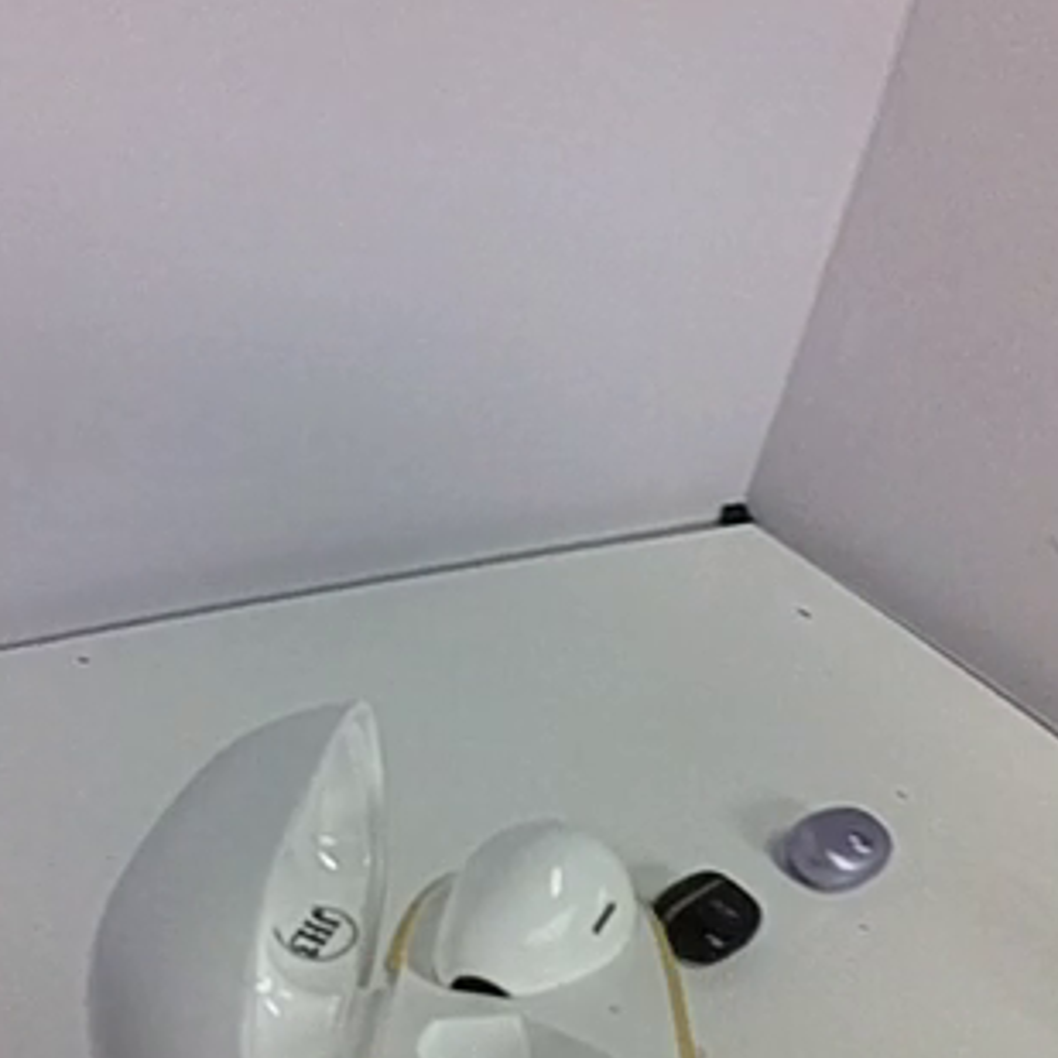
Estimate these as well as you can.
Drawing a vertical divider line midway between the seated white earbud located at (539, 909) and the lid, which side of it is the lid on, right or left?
left
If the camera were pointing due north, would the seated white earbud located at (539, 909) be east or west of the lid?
east
